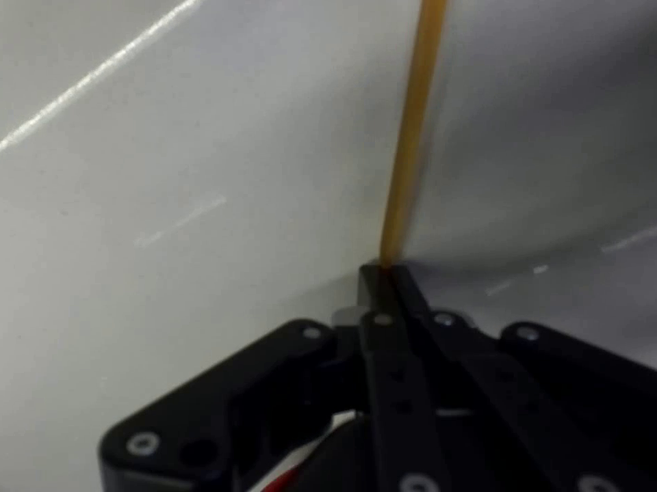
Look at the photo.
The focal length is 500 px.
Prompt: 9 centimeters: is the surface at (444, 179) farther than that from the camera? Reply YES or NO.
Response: YES.

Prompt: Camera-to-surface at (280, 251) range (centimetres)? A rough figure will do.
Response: Roughly 17 centimeters.

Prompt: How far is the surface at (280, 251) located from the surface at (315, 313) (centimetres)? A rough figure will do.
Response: Roughly 3 centimeters.

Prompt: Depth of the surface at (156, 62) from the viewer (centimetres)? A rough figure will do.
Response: Roughly 13 centimeters.

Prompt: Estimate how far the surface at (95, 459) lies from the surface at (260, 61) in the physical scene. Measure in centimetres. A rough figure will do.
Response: Roughly 10 centimeters.

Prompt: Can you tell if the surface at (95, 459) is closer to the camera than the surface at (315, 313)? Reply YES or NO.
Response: YES.

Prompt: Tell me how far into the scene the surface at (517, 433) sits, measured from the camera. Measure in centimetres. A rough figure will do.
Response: Roughly 8 centimeters.

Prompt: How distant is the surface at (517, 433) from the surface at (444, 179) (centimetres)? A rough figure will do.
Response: Roughly 9 centimeters.

